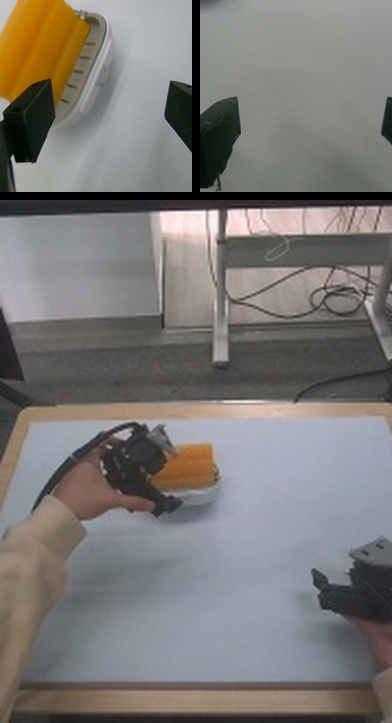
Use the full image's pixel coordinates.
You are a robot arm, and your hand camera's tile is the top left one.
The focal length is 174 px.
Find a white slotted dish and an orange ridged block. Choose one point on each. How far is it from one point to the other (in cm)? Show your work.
White slotted dish: at (89, 75), depth: about 18.2 cm
Orange ridged block: at (33, 48), depth: about 16.4 cm
Offset in the image plane: about 5.7 cm
Depth offset = 18.2 - 16.4 = 1.8 cm
Total distance = sqrt(offset in the image plane^2 + depth offset^2) = sqrt(5.7^2 + 1.8^2) = 6.0 cm
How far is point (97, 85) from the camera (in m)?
0.184
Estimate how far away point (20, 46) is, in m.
0.157
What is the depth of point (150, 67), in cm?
21.2
